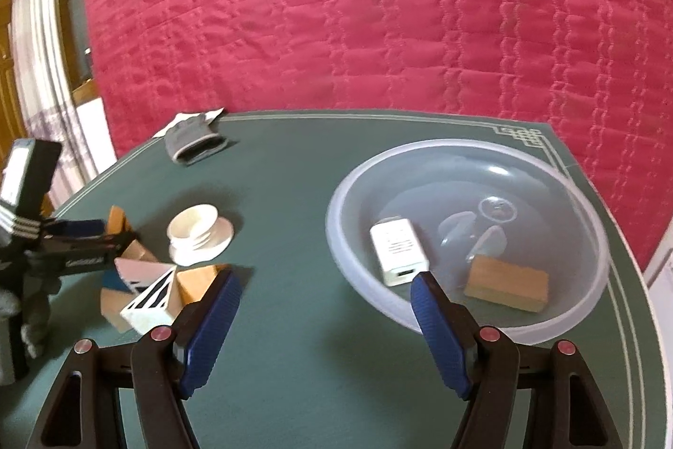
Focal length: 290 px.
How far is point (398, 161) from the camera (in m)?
0.27
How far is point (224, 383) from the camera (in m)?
0.14
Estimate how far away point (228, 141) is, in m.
0.43
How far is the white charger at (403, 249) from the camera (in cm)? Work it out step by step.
True size: about 3.1 cm
Edges: (377, 257), (421, 244)
Apparent size = sqrt((421 - 377)^2 + (257 - 244)^2) = 46 px
Distance = focal length * true size / apparent size = 290 * 3.1 / 46 = 19.5 cm
